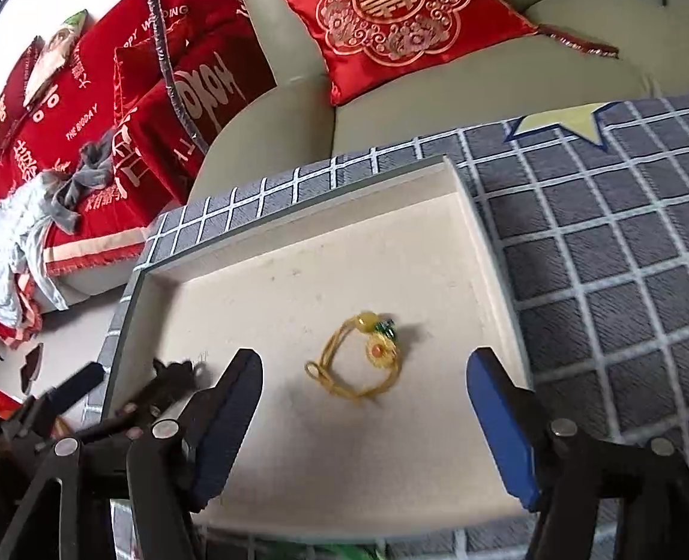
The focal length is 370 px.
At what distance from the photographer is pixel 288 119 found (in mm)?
600

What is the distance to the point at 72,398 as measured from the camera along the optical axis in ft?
0.65

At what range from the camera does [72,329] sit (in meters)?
1.58

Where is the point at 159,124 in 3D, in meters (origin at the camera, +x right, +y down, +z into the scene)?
(-0.409, -0.332, 0.681)

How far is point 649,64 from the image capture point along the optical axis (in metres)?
0.32

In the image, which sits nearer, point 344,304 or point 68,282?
point 344,304

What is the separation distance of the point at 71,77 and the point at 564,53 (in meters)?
1.79

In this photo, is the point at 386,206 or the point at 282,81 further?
the point at 282,81

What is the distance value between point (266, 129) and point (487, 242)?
503 mm

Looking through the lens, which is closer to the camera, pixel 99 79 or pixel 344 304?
pixel 344 304

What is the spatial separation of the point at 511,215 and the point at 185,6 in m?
1.36

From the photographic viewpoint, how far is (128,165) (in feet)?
2.35

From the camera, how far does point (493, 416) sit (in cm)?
9.0

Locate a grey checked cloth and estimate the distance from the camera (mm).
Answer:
[673,302], 142 mm

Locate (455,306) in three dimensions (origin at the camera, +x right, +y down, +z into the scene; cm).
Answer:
(6.2, 1.5, 20.2)

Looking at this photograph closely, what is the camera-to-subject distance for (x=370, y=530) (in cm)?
13.3

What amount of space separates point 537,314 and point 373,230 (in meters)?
0.13

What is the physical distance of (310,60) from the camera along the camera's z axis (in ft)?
2.59
